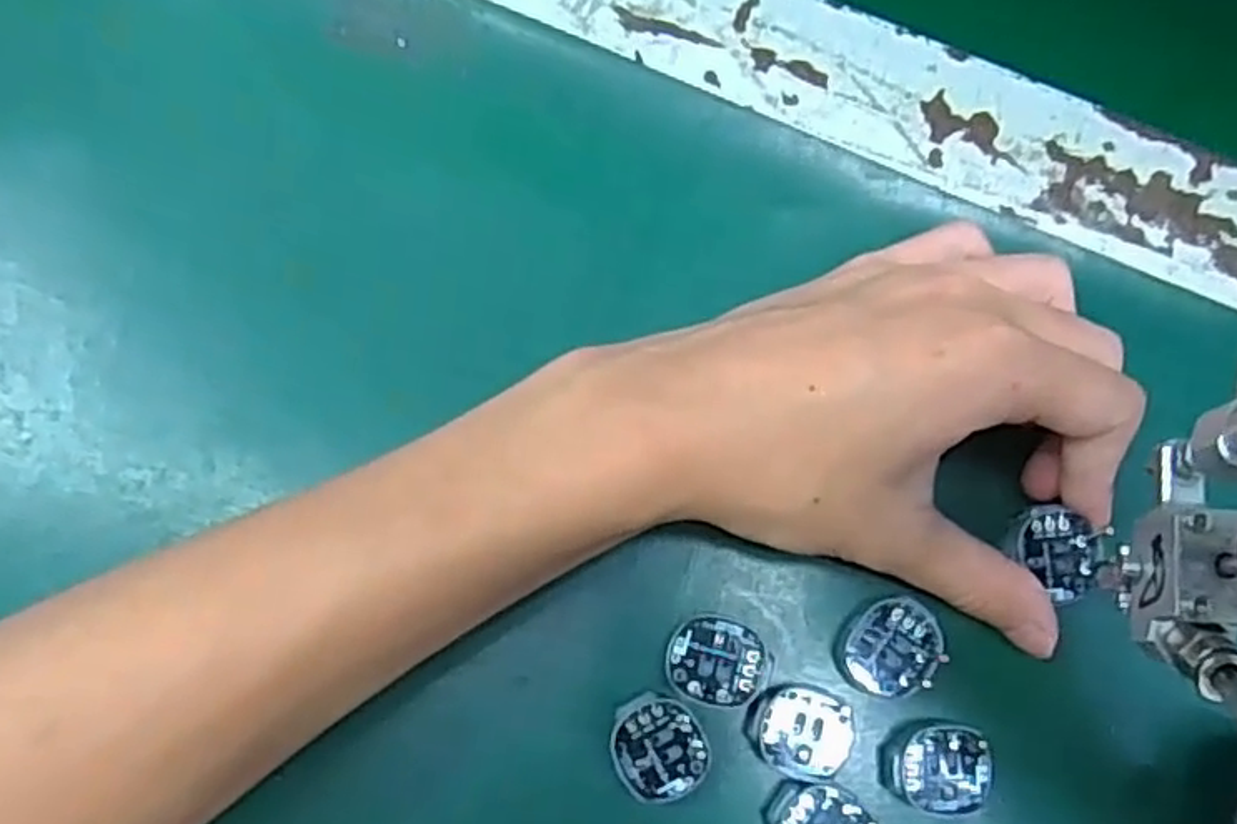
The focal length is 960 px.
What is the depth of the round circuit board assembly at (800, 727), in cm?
26.4
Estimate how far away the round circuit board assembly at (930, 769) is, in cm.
26.7
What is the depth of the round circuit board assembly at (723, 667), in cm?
26.4
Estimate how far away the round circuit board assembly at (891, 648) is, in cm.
27.0
